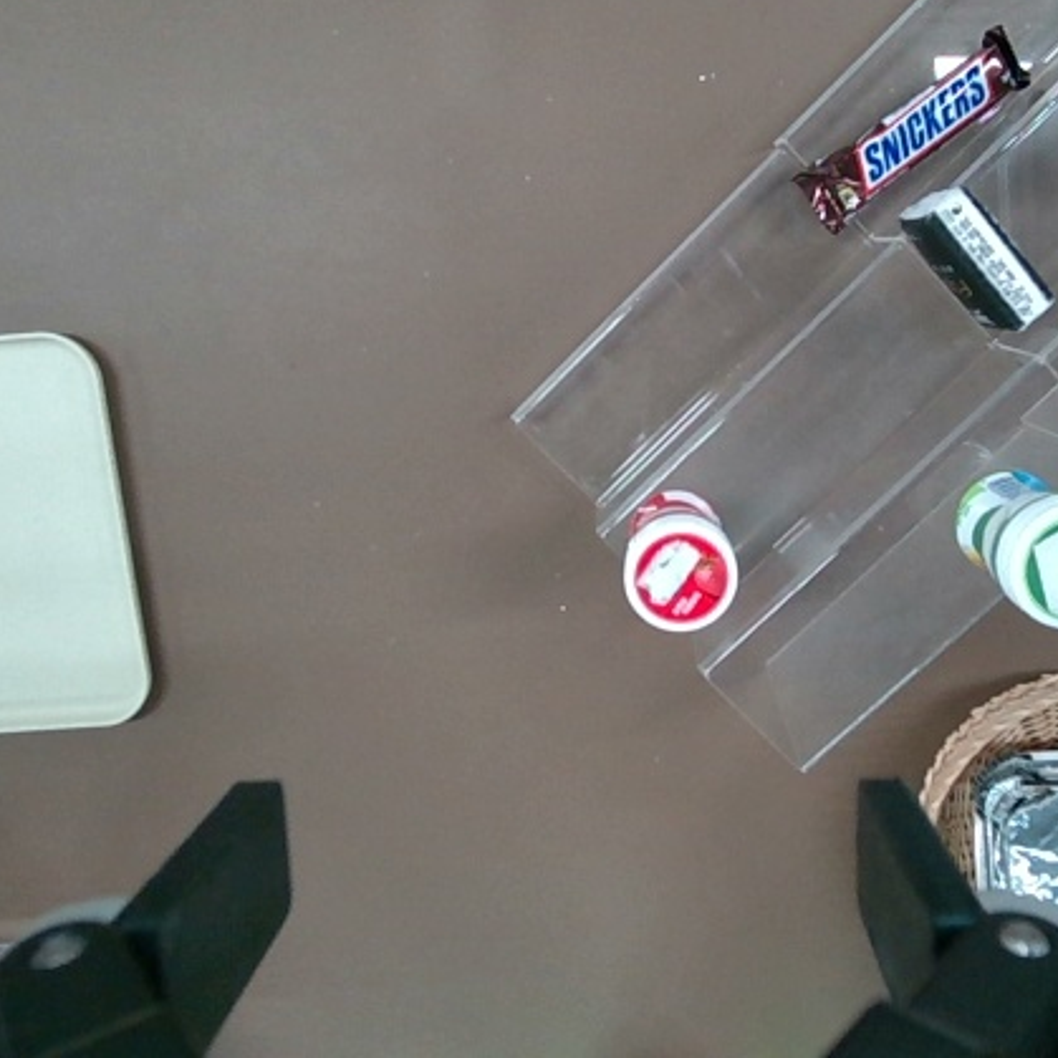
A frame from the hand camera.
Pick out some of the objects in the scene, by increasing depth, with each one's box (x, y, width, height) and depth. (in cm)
- white green lidded container: [624, 490, 116, 141]; 44.4 cm
- chocolate bar: [901, 187, 152, 144]; 44.6 cm
- chocolate bar: [793, 28, 237, 204]; 51.2 cm

